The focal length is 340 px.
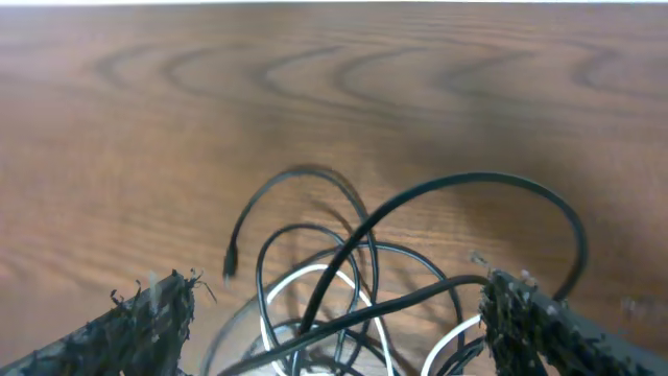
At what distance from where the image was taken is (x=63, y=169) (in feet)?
1.217

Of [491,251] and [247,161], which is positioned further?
[247,161]

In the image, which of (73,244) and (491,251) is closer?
(491,251)

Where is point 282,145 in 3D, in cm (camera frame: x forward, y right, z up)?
(34.9, -5.0, 4.2)

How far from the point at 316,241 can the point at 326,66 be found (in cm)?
19.2

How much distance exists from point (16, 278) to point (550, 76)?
1.887 feet

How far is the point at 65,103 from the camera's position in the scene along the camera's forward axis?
399 mm

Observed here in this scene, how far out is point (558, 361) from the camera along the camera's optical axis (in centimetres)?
6.9

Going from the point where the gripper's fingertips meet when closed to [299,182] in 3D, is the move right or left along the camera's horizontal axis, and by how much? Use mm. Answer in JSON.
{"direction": "left", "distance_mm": 31}

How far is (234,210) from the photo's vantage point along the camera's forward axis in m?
0.333

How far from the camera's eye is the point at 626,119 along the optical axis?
0.315 metres

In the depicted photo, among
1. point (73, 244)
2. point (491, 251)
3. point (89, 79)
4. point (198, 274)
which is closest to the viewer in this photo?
point (491, 251)

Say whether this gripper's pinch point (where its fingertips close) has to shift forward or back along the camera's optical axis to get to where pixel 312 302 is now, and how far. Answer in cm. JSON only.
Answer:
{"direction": "forward", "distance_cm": 19.4}

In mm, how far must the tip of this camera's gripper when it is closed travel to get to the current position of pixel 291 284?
221

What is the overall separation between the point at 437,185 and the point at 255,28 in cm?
27.8

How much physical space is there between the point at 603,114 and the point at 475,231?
0.563 feet

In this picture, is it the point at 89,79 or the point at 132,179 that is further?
the point at 89,79

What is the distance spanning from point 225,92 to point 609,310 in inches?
16.21

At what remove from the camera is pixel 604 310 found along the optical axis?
270 millimetres

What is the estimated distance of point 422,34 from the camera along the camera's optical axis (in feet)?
1.214

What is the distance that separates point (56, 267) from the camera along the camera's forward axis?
1.105 ft

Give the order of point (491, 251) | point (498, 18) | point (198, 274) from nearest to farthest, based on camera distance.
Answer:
point (491, 251) < point (198, 274) < point (498, 18)

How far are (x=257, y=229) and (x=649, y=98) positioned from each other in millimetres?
394

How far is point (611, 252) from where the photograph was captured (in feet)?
0.928

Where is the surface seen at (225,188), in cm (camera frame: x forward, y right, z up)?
(34.2, -10.6, -0.2)

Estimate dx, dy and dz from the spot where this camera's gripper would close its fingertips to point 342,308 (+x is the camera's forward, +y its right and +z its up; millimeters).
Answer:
(200, 11, -71)

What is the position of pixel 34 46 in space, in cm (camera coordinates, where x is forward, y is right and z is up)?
(43.3, -38.2, 18.1)
